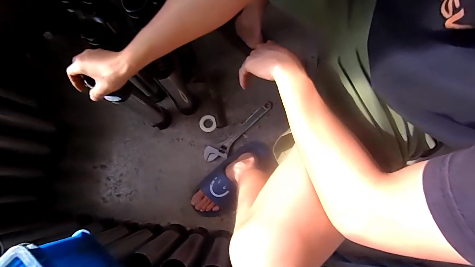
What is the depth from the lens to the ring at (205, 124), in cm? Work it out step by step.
Opposite edges: (199, 123), (216, 123)
Physical span across the line of sight ≈ 6.1 cm
Span in pixels = 216 − 199 = 17 px
Focal length ≈ 230 px
Depth = focal length × physical span / span in pixels = 230 × 6.1 / 17 = 82.5 cm
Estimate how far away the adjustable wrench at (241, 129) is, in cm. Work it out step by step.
Opposite edges: (203, 157), (272, 106)
Physical span across the line of sight ≈ 29.0 cm
Span in pixels = √((272 − 203)² + (157 − 106)²) = 86 px
Depth = focal length × physical span / span in pixels = 230 × 29.0 / 86 = 77.6 cm
